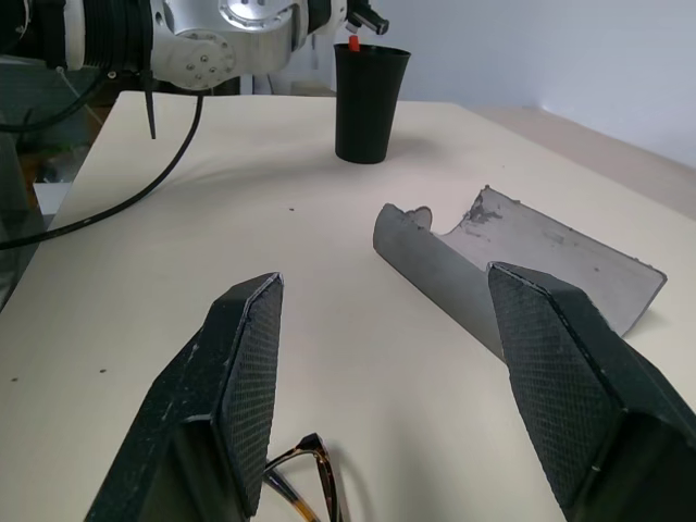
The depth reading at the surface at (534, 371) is 79 millimetres.
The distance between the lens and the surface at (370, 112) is 449 millimetres.
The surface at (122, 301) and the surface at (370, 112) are 311 millimetres apart.
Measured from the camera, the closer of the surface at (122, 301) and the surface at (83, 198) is the surface at (122, 301).
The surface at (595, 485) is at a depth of 64 millimetres.
